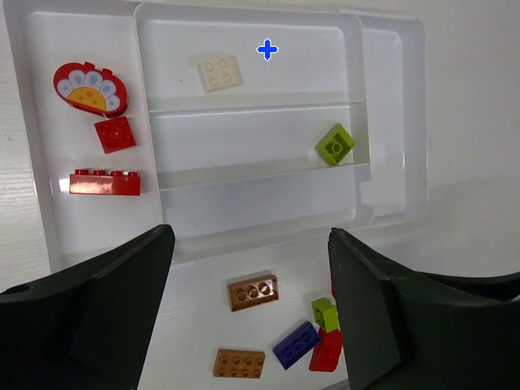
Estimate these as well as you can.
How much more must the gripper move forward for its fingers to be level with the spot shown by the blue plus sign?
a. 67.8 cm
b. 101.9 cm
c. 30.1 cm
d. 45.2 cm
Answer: c
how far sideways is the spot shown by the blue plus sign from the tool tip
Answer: right: 1.3 cm
